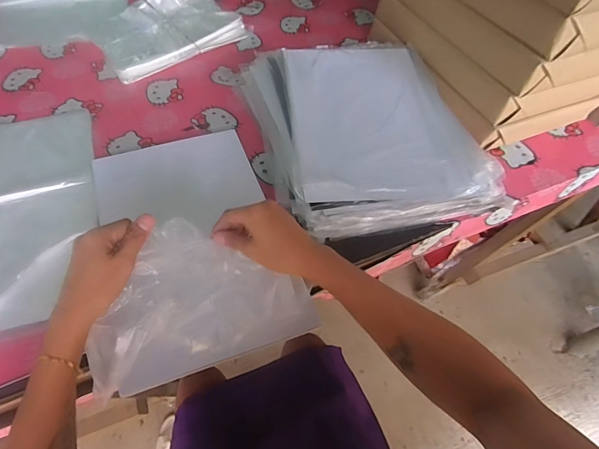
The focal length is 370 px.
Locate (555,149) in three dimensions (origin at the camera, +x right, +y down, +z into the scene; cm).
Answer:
(47.4, -14.4, 76.7)

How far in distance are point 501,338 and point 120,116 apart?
149.2 cm

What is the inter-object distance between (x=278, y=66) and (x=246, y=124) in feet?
0.429

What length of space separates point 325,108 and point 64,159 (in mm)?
467

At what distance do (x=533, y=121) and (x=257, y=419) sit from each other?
741 millimetres

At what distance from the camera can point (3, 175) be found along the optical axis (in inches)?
22.22

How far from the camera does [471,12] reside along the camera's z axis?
2.141 ft

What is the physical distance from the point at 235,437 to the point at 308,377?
148 millimetres

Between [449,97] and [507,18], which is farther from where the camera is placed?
[449,97]

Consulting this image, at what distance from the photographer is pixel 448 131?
671 mm

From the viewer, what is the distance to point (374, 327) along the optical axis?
1.372ft

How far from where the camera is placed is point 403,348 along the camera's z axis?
0.402 meters

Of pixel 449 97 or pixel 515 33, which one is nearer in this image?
pixel 515 33

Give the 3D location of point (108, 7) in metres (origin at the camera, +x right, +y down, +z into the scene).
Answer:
(-0.486, -0.555, 0.867)

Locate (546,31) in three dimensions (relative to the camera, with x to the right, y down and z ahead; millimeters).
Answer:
(342, -274, 561)

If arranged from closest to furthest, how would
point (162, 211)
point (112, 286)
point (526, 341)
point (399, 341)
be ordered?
point (112, 286) → point (399, 341) → point (162, 211) → point (526, 341)

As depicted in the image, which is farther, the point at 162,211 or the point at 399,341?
the point at 162,211

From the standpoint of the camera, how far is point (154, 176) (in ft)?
1.971

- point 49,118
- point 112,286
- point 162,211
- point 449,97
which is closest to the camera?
point 112,286

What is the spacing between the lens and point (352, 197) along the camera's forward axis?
548 mm

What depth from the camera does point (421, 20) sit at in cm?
73.8

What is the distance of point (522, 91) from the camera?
2.036 feet

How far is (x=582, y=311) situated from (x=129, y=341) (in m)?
1.872
